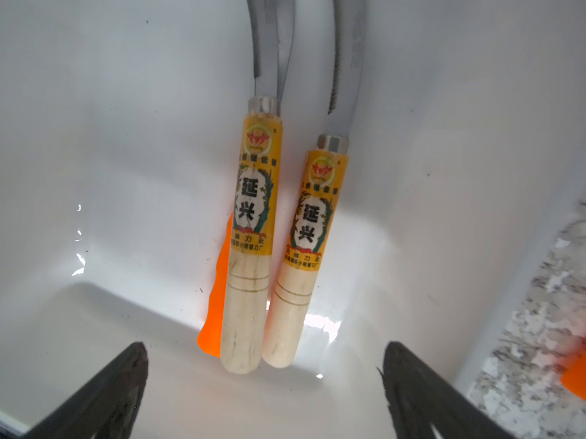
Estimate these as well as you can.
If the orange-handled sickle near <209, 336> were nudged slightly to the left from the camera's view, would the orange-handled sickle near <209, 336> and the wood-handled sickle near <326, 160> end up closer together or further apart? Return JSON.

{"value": "further apart"}

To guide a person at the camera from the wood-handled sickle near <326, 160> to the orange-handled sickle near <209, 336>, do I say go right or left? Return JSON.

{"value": "left"}

